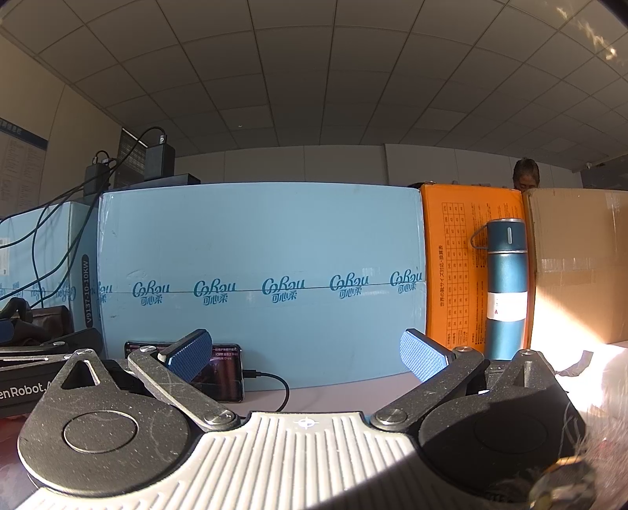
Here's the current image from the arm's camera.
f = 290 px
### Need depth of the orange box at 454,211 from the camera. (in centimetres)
approx. 40.5 centimetres

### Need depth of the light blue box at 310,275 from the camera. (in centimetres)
approx. 37.3 centimetres

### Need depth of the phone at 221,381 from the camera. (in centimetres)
approx. 32.5 centimetres

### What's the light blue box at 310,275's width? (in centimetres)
approx. 24.1 centimetres

